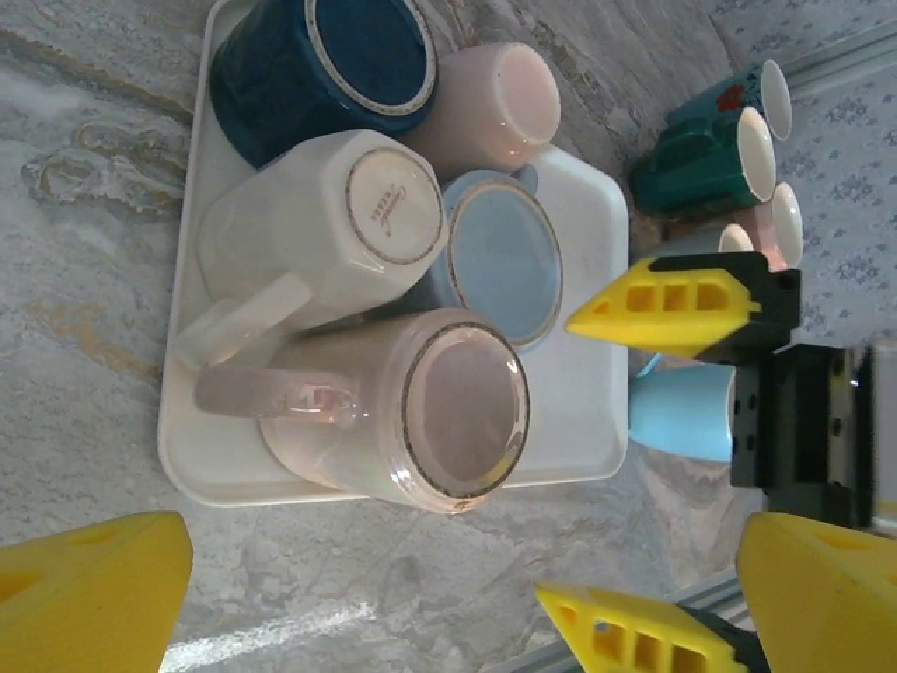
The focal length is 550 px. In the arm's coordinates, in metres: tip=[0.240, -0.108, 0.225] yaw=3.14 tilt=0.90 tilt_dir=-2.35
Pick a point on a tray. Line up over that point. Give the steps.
Tray: at (216, 459)
Where the gripper would land: (167, 465)
Offset right in the image ~ 0.025 m
Offset up in the image ~ 0.001 m
Image right, in the arm's axes = (cos(yaw), sin(yaw)) = (cos(3.14), sin(3.14)) = (-1.000, 0.002)
Image up, in the arm's axes = (-sin(yaw), cos(yaw)) = (-0.002, -1.000)
Move = offset right * image right + offset up * image up = 0.025 * (-1.000, 0.002) + 0.001 * (-0.002, -1.000) = (-0.025, -0.001) m
New position = tip + move = (0.240, -0.108) + (-0.025, -0.001) = (0.215, -0.109) m
Length of the move = sqrt((-0.025)**2 + (-0.001)**2) = 0.025 m
Already lined up (within 0.02 m)? 0.025 >= 0.02, so no
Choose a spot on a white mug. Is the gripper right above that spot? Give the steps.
White mug: at (328, 234)
Where the gripper would land: (167, 465)
Offset right in the image ~ 0.026 m
Offset up in the image ~ 0.087 m
Image right, in the arm's axes = (cos(yaw), sin(yaw)) = (cos(3.14), sin(3.14)) = (-1.000, 0.002)
Image up, in the arm's axes = (-sin(yaw), cos(yaw)) = (-0.002, -1.000)
Move = offset right * image right + offset up * image up = 0.026 * (-1.000, 0.002) + 0.087 * (-0.002, -1.000) = (-0.026, -0.087) m
New position = tip + move = (0.240, -0.108) + (-0.026, -0.087) = (0.214, -0.195) m
Length of the move = sqrt((-0.026)**2 + (-0.087)**2) = 0.091 m
Lined up (within 0.02 m)? 0.091 >= 0.02, so no
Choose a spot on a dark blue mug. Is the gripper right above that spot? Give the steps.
Dark blue mug: at (306, 69)
Where the gripper would land: (167, 465)
Offset right in the image ~ 0.025 m
Offset up in the image ~ 0.165 m
Image right, in the arm's axes = (cos(yaw), sin(yaw)) = (cos(3.14), sin(3.14)) = (-1.000, 0.002)
Image up, in the arm's axes = (-sin(yaw), cos(yaw)) = (-0.002, -1.000)
Move = offset right * image right + offset up * image up = 0.025 * (-1.000, 0.002) + 0.165 * (-0.002, -1.000) = (-0.025, -0.165) m
New position = tip + move = (0.240, -0.108) + (-0.025, -0.165) = (0.215, -0.273) m
Length of the move = sqrt((-0.025)**2 + (-0.165)**2) = 0.167 m
Lined up (within 0.02 m)? 0.167 >= 0.02, so no
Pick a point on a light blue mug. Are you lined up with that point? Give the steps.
Light blue mug: at (680, 407)
Where the gripper would land: (167, 465)
Offset right in the image ~ 0.377 m
Offset up in the image ~ 0.030 m
Image right, in the arm's axes = (cos(yaw), sin(yaw)) = (cos(3.14), sin(3.14)) = (-1.000, 0.002)
Image up, in the arm's axes = (-sin(yaw), cos(yaw)) = (-0.002, -1.000)
Move = offset right * image right + offset up * image up = 0.377 * (-1.000, 0.002) + 0.030 * (-0.002, -1.000) = (-0.377, -0.029) m
New position = tip + move = (0.240, -0.108) + (-0.377, -0.029) = (-0.137, -0.137) m
Length of the move = sqrt((-0.377)**2 + (-0.029)**2) = 0.378 m
Lined up (within 0.02 m)? 0.378 >= 0.02, so no
